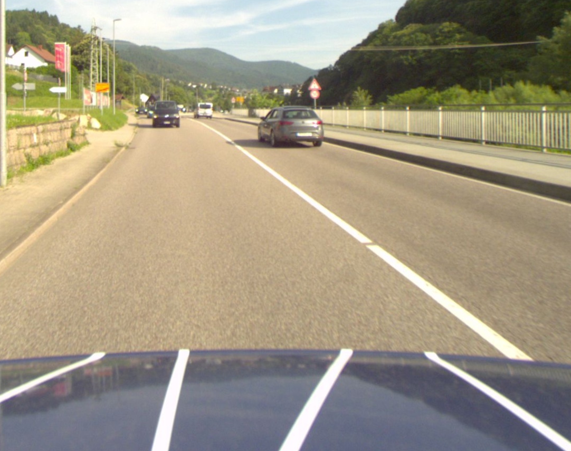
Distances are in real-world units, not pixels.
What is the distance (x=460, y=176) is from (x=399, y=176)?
117cm

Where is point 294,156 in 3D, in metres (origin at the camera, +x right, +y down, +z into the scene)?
(0.21, -2.11, 15.06)

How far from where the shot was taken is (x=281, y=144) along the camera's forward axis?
16.0 meters

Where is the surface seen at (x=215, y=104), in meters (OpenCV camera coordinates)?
(-8.44, -14.20, 55.84)

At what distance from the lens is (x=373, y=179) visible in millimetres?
11008

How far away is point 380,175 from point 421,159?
183 centimetres

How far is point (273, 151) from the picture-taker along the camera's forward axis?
16.6 metres

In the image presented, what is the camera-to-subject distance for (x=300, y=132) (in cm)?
1511

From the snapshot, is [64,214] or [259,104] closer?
[64,214]

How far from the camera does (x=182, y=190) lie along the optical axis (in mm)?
9377

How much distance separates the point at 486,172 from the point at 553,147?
10.6 ft

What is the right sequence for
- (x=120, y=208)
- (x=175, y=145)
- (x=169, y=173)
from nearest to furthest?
(x=120, y=208) < (x=169, y=173) < (x=175, y=145)

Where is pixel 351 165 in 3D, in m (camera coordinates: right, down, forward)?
(1.62, -1.59, 13.07)

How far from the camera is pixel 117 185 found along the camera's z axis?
32.2 ft

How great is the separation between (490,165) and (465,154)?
89.6 inches

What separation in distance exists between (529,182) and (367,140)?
10.1 metres

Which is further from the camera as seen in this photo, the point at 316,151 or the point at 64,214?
the point at 316,151

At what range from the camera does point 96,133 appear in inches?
920

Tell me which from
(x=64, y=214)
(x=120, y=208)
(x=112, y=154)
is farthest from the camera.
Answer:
(x=112, y=154)

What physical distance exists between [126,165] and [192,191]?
4679 millimetres

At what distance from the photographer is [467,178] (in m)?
10.8

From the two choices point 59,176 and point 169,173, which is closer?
point 59,176

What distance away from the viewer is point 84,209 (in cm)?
760
